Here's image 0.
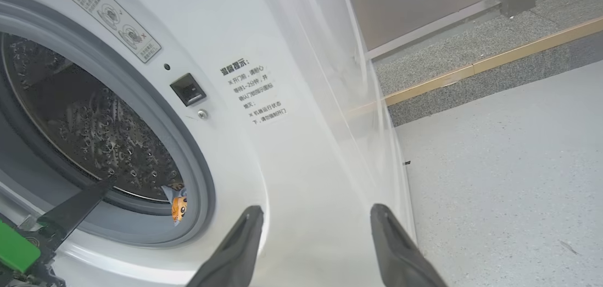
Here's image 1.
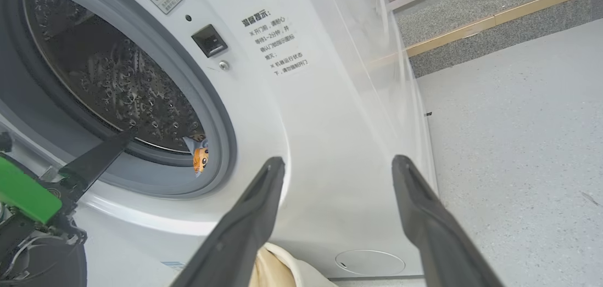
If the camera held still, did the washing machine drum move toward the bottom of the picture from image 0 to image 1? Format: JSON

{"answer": "no"}

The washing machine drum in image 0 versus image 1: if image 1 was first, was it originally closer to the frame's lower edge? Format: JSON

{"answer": "no"}

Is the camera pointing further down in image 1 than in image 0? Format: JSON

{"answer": "yes"}

